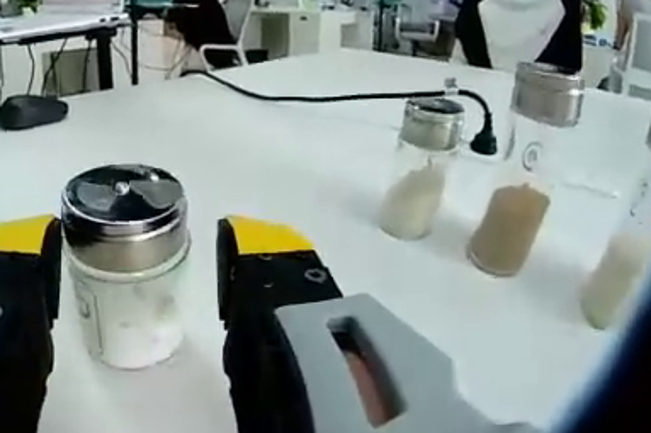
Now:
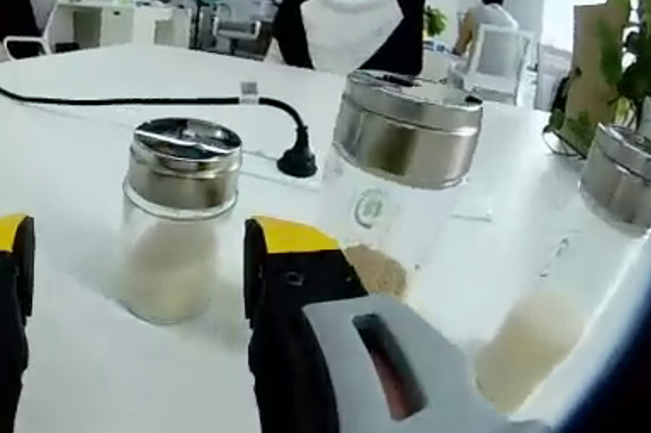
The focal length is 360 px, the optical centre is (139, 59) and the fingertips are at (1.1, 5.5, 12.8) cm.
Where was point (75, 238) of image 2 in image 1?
[344, 194]
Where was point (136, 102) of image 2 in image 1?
[366, 97]
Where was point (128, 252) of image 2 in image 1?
[390, 191]
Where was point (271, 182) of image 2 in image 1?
[469, 160]
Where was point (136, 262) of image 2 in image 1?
[395, 197]
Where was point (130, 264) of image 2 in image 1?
[390, 199]
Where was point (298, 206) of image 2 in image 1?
[485, 175]
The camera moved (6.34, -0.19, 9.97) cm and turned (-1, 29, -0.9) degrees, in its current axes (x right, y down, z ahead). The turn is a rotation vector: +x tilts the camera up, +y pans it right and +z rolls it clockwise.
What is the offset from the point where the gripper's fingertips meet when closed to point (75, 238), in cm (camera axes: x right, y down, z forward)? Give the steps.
Match in image 1: (344, 194)
Lens distortion: too large to triangulate
Depth by eye ≈ 19.3 cm
Right of the camera ≈ -3.8 cm
Down from the camera ≈ 10.7 cm
Offset = (right, down, depth) - fingertips = (-3.8, 10.7, 19.3) - (1.1, 5.5, 12.8) = (-4.9, 5.2, 6.5) cm
Between the fingers? no
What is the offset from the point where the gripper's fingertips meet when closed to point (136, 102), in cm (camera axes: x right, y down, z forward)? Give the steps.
Match in image 1: (366, 97)
Lens distortion: too large to triangulate
Depth by eye ≈ 37.1 cm
Right of the camera = (x - centre x) × depth / focal length = (136 - 139) × 37.1 / 360 = -0.3 cm
Down from the camera = (y - centre y) × depth / focal length = (102 - 59) × 37.1 / 360 = 4.4 cm
Offset = (right, down, depth) - fingertips = (-0.3, 4.4, 37.1) - (1.1, 5.5, 12.8) = (-1.4, -1.1, 24.3) cm
Between the fingers? no
